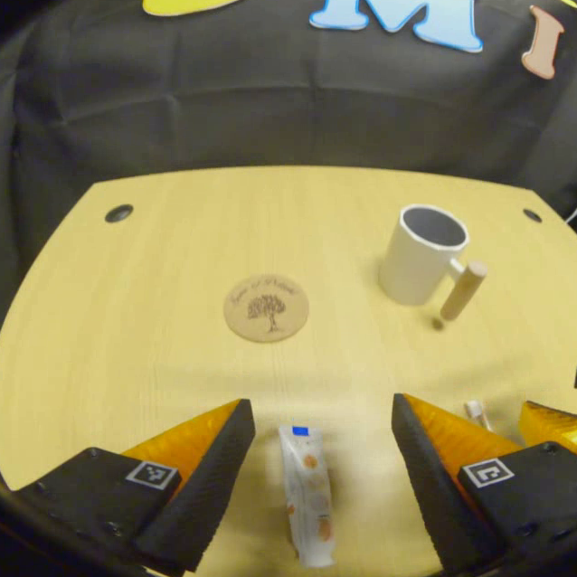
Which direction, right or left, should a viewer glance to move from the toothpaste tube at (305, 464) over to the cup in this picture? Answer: Right
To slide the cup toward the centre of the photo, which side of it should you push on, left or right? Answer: Right
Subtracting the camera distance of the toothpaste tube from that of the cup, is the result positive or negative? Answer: Positive
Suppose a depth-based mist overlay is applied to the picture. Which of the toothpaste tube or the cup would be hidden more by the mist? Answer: The cup
